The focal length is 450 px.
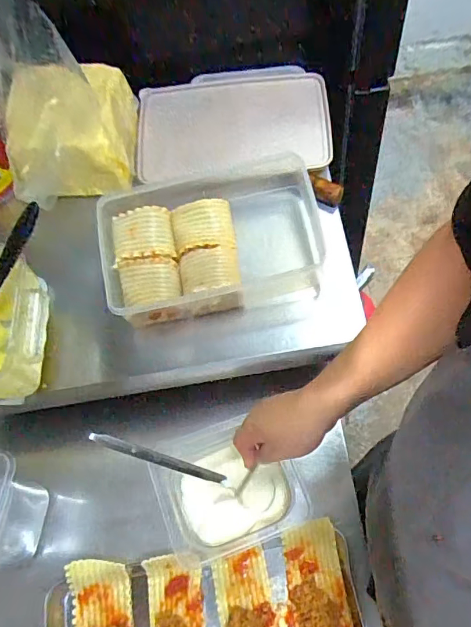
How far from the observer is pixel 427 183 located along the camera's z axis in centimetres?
170.5

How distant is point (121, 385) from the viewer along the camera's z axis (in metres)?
0.618

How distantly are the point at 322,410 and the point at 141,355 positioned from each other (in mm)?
278

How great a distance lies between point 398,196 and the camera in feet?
5.633

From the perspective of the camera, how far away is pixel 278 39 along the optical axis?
770mm

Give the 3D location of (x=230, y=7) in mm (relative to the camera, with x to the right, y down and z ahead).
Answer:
(3, -385, 696)

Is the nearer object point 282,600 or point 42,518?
point 282,600

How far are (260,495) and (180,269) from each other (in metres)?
0.322

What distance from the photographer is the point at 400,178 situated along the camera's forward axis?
5.794 ft

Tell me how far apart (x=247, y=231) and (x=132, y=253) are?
0.158 meters

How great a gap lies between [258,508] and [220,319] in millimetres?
261

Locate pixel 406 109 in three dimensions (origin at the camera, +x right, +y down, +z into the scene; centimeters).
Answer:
(69.9, -78.1, 193.0)

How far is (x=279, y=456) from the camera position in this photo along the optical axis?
18.90 inches

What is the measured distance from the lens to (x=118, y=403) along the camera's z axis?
65.9 centimetres

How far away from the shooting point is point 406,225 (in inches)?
63.45

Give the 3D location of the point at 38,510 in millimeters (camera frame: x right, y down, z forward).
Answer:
(-275, 285, 633)

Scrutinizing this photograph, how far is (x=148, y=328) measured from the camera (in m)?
0.641

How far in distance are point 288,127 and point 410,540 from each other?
0.629 metres

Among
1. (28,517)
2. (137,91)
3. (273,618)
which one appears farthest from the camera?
(137,91)

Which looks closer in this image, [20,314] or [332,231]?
[20,314]

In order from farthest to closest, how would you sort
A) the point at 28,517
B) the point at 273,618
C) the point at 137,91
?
1. the point at 137,91
2. the point at 28,517
3. the point at 273,618

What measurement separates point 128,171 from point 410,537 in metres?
0.617
